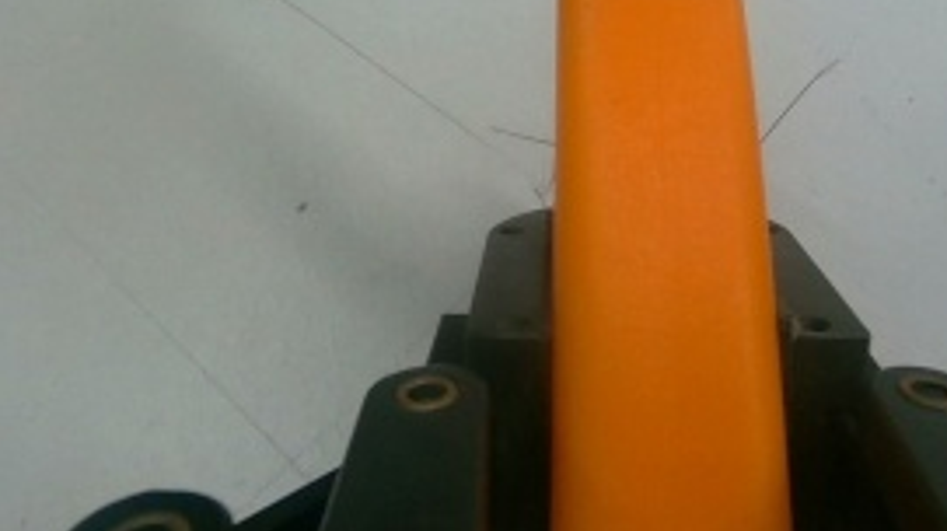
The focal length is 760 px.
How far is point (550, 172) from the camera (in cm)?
21.0
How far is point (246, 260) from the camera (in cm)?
19.2
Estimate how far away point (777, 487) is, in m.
0.07
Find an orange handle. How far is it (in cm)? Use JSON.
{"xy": [672, 529], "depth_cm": 6.8}
